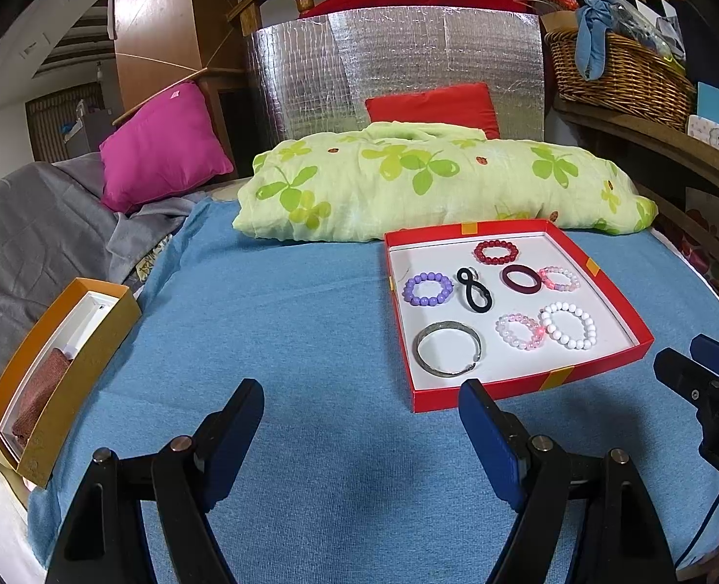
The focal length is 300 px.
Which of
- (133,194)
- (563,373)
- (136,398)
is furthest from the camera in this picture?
(133,194)

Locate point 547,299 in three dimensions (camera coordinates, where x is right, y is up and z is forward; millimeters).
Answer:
(216, -7, 295)

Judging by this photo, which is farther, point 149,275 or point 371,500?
point 149,275

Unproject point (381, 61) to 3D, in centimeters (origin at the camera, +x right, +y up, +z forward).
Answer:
(7.3, 76.4, 77.1)

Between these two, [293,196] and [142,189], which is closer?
[293,196]

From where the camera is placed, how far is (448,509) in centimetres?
15.8

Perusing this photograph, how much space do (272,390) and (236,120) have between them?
0.96m

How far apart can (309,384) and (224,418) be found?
19.0cm

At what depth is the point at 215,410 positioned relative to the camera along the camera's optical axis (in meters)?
0.25

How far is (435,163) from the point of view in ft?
1.35

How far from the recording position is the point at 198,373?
0.29 meters

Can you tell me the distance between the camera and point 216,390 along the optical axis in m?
0.27

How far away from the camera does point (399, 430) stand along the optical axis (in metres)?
0.21

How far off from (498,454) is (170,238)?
2.278 ft

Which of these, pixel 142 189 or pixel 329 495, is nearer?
pixel 329 495

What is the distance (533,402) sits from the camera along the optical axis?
207 mm

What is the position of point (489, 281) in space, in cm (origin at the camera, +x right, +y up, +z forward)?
(15.6, 1.3, 33.5)

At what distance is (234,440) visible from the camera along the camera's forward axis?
0.08 m

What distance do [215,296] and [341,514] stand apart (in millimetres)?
351

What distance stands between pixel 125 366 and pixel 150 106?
0.76 m

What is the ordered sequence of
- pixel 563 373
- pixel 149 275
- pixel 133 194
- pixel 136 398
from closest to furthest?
pixel 563 373
pixel 136 398
pixel 149 275
pixel 133 194

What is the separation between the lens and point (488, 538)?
0.13 metres

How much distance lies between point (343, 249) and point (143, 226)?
18.92 inches
